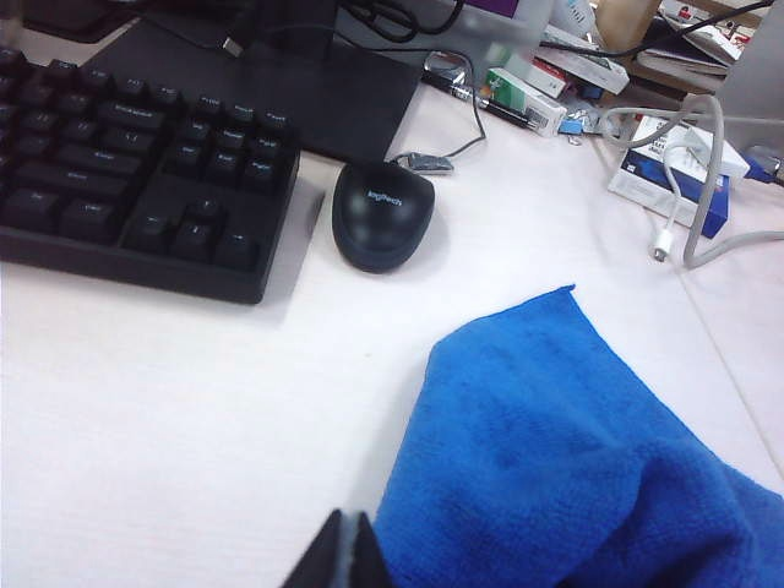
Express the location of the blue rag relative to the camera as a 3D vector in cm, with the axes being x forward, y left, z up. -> (18.5, -4.7, -5.9)
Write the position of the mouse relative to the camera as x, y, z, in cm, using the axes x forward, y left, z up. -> (32.0, 1.1, 5.4)
